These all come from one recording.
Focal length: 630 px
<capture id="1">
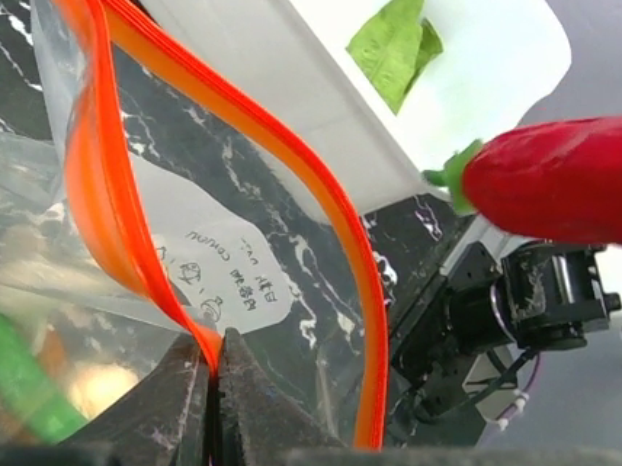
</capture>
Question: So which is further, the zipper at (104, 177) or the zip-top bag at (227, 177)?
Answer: zip-top bag

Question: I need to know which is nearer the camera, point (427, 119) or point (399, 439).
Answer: point (399, 439)

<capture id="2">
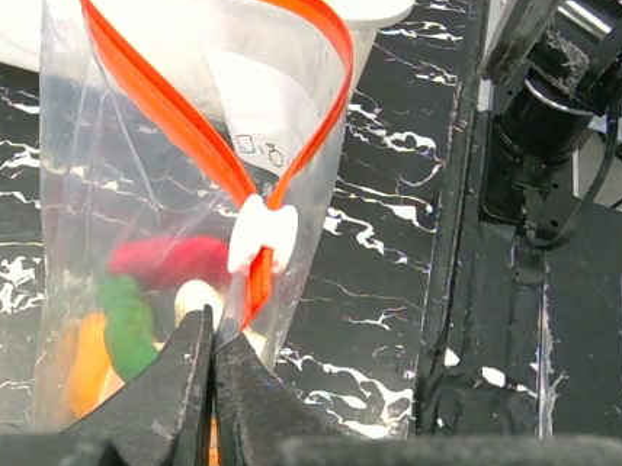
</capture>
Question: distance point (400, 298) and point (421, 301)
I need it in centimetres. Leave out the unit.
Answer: 1.5

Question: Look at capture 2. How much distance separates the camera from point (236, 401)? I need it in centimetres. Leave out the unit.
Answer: 9.3

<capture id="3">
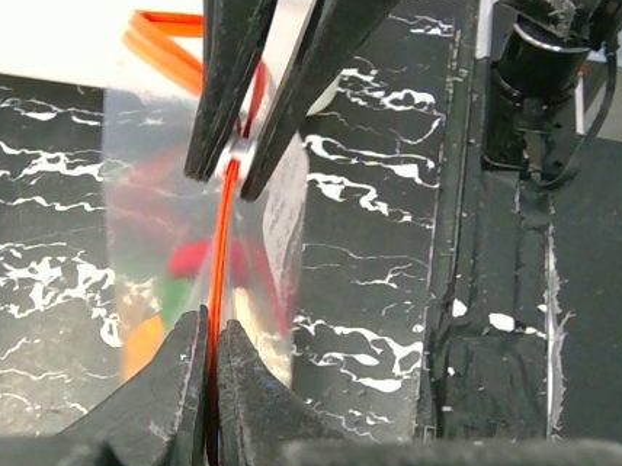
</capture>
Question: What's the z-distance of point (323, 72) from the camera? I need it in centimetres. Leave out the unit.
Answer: 16.1

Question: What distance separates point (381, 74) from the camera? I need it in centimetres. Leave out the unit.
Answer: 56.4

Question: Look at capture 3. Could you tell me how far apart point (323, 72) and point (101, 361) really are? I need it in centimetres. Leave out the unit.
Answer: 30.8

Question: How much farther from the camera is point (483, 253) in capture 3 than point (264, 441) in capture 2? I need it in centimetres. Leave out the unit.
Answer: 39.1

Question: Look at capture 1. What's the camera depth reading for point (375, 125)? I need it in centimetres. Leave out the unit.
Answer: 43.4

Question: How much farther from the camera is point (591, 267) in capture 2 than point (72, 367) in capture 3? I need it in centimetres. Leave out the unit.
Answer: 9.0

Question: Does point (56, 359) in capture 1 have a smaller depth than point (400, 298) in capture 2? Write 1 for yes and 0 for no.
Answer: 1

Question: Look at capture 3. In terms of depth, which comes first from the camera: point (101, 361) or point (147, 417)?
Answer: point (147, 417)

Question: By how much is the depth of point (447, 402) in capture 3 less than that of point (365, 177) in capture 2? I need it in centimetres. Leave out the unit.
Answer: 10.0

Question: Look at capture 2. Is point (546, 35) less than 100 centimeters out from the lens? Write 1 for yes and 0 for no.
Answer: 1

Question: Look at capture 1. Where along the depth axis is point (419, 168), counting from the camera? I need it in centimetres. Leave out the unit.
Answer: 43.1

